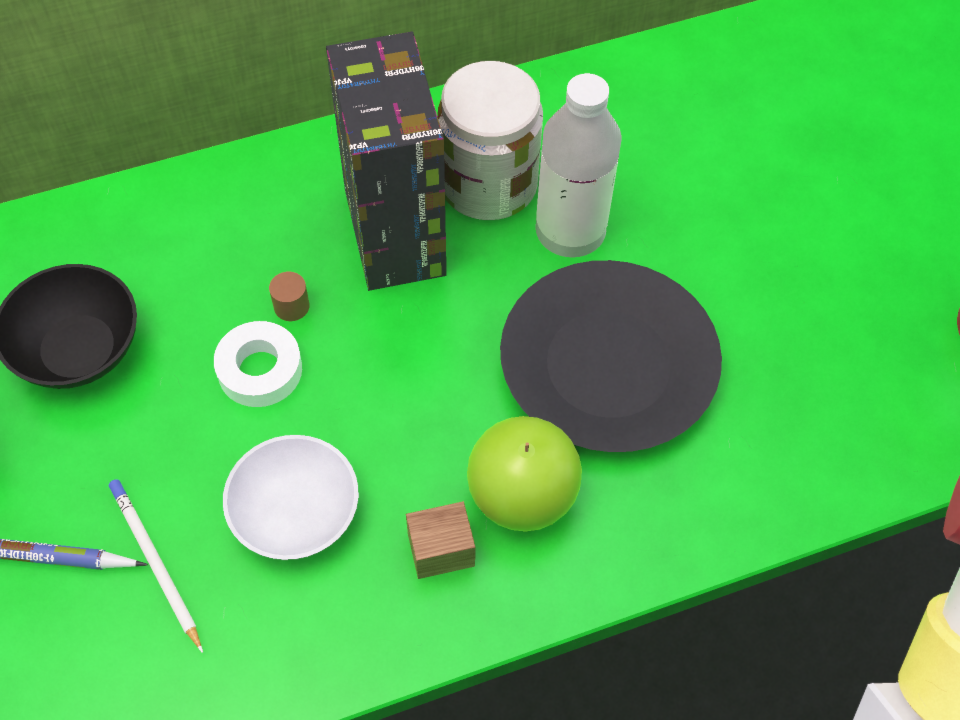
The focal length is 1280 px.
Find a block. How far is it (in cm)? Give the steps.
Pixel: (441, 540)
Edge pixels: (434, 508), (448, 571)
Size in the image = √((448 − 434)² + (571 − 508)²) = 65 px
Actual size ≈ 4.7 cm
Depth = focal length × actual size / size in the image = 1280 × 4.7 / 65 = 92.6 cm
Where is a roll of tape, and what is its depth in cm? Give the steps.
Pixel: (248, 345)
Edge pixels: (216, 374), (299, 353)
Size in the image = √((299 − 216)² + (374 − 353)²) = 86 px
Actual size ≈ 6.4 cm
Depth = focal length × actual size / size in the image = 1280 × 6.4 / 86 = 95.3 cm
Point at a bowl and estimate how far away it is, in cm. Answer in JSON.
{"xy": [66, 326], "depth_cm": 99.7}
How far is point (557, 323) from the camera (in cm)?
100.1
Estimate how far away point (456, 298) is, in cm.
101.8
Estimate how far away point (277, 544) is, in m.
0.906
